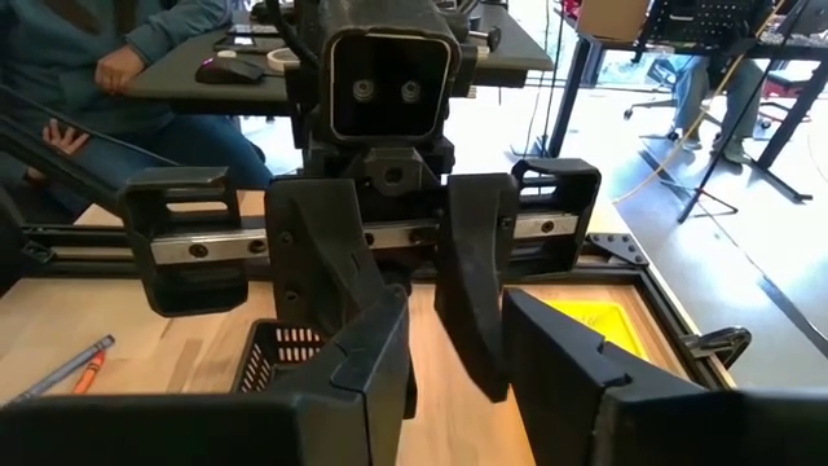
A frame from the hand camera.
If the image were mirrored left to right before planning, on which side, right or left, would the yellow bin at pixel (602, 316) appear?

Left.

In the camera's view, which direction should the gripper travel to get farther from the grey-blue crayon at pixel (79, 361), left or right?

Right.

